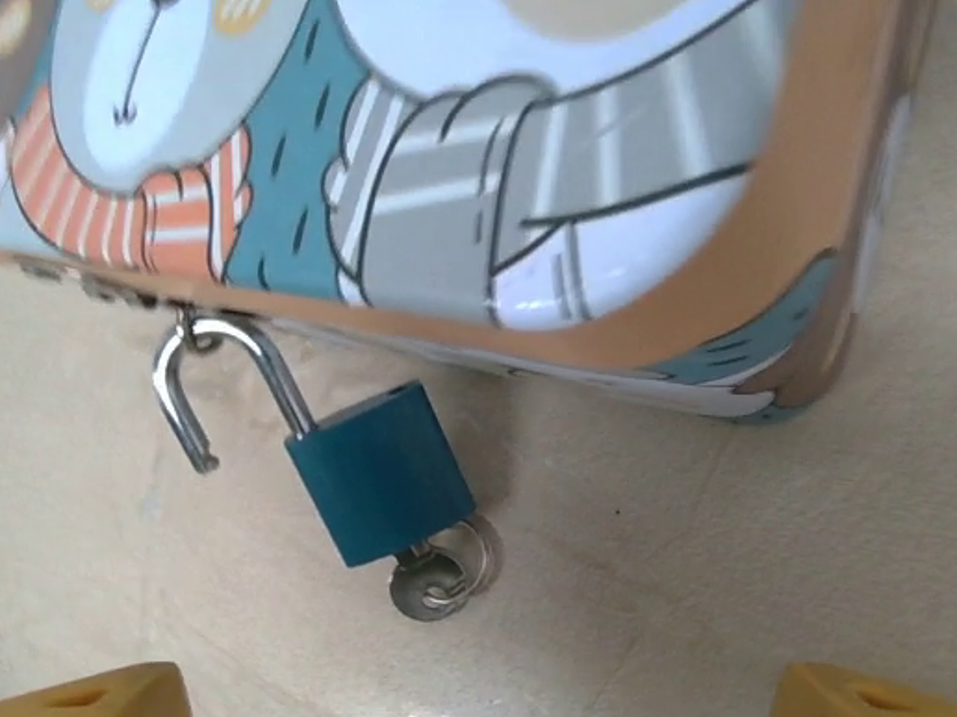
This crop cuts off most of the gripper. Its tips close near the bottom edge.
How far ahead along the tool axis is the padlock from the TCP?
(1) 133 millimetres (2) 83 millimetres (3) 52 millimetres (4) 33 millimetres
4
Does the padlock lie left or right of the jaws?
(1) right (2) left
2
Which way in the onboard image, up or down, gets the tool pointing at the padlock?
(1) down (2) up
2
